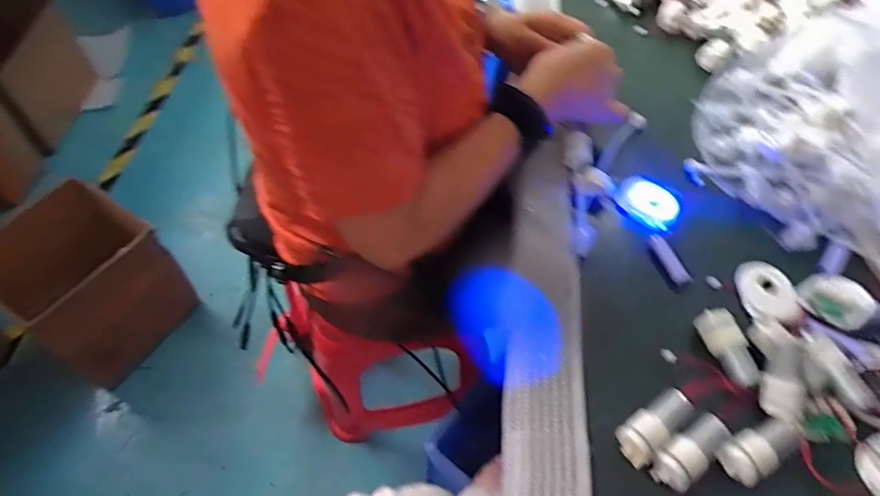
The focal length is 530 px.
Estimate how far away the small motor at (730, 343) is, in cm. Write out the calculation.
Edges: (706, 309), (753, 387)
Real size ≈ 7.7 cm
Size in the image = √((753 - 706)² + (387 - 309)²) = 91 px
Distance = focal length × real size / size in the image = 530 × 7.7 / 91 = 44.8 cm
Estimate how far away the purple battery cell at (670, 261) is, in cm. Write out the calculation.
Edges: (651, 235), (684, 284)
Real size ≈ 5.8 cm
Size in the image = √((684 - 651)² + (284 - 235)²) = 59 px
Distance = focal length × real size / size in the image = 530 × 5.8 / 59 = 52.1 cm
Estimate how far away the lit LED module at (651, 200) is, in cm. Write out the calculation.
Edges: (619, 185), (676, 220)
Real size ≈ 6.9 cm
Size in the image = √((676 - 619)² + (220 - 185)²) = 67 px
Distance = focal length × real size / size in the image = 530 × 6.9 / 67 = 54.6 cm
